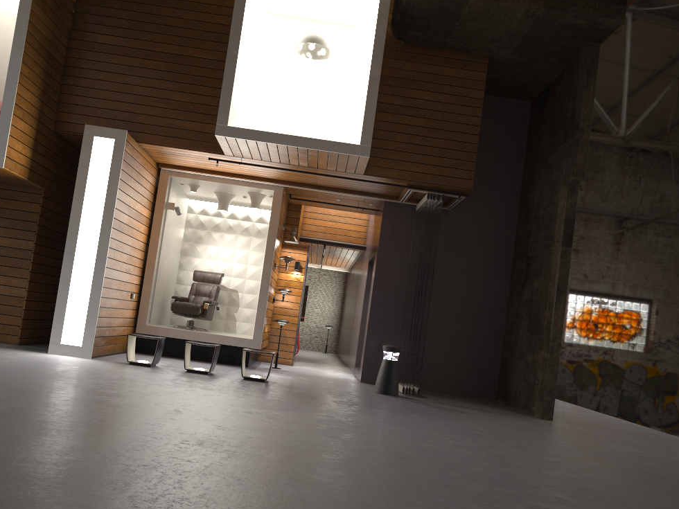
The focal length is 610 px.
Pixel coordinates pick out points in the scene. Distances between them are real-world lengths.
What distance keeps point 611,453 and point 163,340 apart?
18.2 ft

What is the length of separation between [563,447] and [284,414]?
2.68 m

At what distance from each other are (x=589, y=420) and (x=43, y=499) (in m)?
8.08

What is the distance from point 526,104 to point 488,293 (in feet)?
10.8

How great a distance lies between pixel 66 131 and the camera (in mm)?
8793

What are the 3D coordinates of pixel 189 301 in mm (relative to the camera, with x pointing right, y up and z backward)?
(-2701, -849, -10993)

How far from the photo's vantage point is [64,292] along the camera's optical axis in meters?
8.04

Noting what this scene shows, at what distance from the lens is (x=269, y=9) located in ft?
32.3

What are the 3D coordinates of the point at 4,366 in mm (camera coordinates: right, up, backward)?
(-3394, -1136, -6130)

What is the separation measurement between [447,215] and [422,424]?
195 inches

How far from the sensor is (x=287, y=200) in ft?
37.6

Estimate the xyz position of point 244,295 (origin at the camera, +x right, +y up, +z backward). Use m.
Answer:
(-1.80, -0.77, -11.55)

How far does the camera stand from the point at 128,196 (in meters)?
8.70

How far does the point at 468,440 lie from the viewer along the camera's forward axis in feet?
17.9

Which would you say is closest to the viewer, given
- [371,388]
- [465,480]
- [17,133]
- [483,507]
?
[483,507]

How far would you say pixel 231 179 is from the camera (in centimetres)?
1006

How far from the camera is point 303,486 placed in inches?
124

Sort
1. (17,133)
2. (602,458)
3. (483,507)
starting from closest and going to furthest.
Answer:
(483,507)
(602,458)
(17,133)

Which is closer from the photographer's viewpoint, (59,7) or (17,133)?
(17,133)

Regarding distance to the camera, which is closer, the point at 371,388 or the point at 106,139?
the point at 106,139

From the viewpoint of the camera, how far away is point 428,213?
30.0 feet

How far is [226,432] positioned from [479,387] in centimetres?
658

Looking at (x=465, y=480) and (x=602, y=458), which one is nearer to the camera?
(x=465, y=480)
